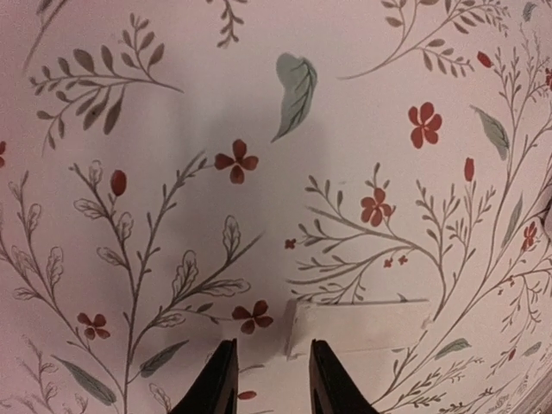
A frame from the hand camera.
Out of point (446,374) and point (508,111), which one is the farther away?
Point (446,374)
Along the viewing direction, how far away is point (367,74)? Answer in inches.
3.5 inches
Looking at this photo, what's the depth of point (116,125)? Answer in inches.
3.2 inches
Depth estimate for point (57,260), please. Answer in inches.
3.4 inches
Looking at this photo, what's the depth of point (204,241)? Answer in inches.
3.6 inches
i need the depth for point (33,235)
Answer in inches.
3.2 inches
